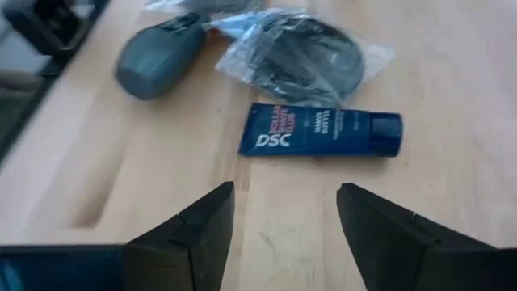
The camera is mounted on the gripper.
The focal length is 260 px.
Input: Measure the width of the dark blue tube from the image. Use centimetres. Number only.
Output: 3.1
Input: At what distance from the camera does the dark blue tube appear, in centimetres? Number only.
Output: 16.6
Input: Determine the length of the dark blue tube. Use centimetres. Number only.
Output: 10.0
